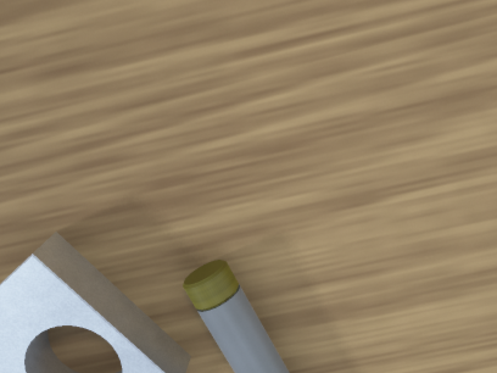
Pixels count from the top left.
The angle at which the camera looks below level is 73 degrees.
